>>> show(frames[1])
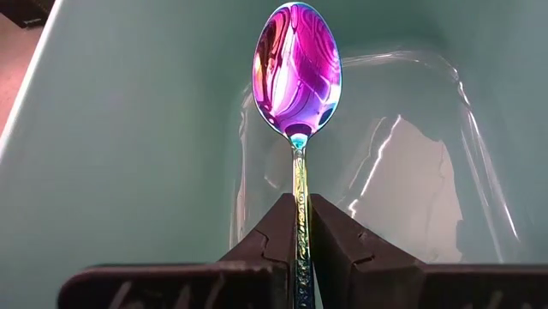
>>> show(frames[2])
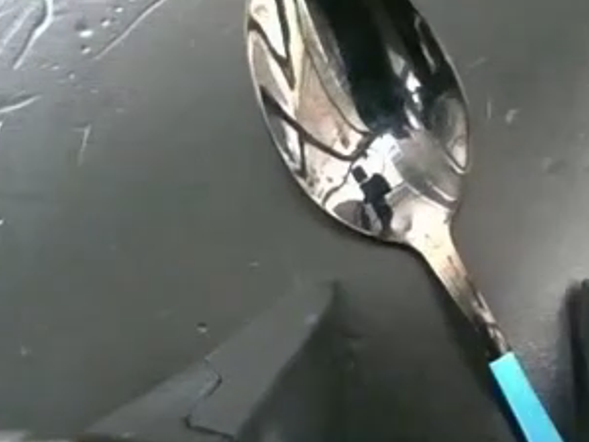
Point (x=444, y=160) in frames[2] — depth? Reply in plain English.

The z-distance from the camera to point (x=444, y=160) in frames[2] is 105 mm.

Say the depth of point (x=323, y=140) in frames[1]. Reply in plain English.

From where the picture was taken, point (x=323, y=140) in frames[1] is about 173 mm away.

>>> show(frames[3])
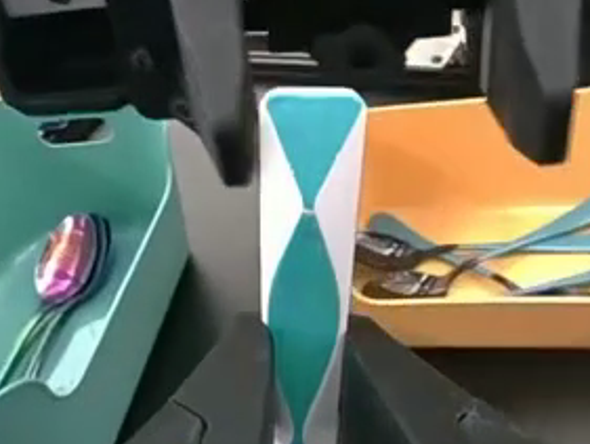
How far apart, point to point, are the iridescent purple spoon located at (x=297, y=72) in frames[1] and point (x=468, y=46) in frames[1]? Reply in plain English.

distance from the iridescent purple spoon located at (x=297, y=72) in frames[1] to point (x=468, y=46) in frames[1] is roughly 119 mm

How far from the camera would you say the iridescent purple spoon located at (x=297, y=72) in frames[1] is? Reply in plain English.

The distance between the camera and the iridescent purple spoon located at (x=297, y=72) in frames[1] comes out to 109 mm.

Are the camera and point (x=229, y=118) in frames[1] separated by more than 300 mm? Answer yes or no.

No

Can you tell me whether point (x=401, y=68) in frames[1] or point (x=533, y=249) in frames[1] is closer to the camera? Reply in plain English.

In the comparison between point (x=401, y=68) in frames[1] and point (x=533, y=249) in frames[1], the closer to the camera is point (x=533, y=249) in frames[1].

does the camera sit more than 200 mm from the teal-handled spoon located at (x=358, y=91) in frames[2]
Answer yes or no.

No

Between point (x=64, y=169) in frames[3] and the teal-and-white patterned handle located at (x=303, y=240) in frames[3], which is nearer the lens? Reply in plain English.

Of point (x=64, y=169) in frames[3] and the teal-and-white patterned handle located at (x=303, y=240) in frames[3], the one nearer the lens is the teal-and-white patterned handle located at (x=303, y=240) in frames[3].

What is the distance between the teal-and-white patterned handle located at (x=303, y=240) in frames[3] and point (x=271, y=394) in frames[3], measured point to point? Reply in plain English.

From the teal-and-white patterned handle located at (x=303, y=240) in frames[3] to point (x=271, y=394) in frames[3] it is 20 mm.

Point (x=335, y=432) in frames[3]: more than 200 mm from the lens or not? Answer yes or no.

No

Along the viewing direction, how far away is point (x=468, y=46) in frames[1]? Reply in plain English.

Seen from the camera, point (x=468, y=46) in frames[1] lies at a depth of 159 mm.

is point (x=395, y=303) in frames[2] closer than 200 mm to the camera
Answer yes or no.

Yes

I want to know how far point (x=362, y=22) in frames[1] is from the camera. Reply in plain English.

Looking through the camera, point (x=362, y=22) in frames[1] is about 169 mm away.

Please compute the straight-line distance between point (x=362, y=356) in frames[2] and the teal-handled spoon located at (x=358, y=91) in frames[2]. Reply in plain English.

Measured in 3D, the distance from point (x=362, y=356) in frames[2] to the teal-handled spoon located at (x=358, y=91) in frames[2] is 45 mm.

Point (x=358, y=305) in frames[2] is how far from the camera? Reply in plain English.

Seen from the camera, point (x=358, y=305) in frames[2] lies at a depth of 105 mm.

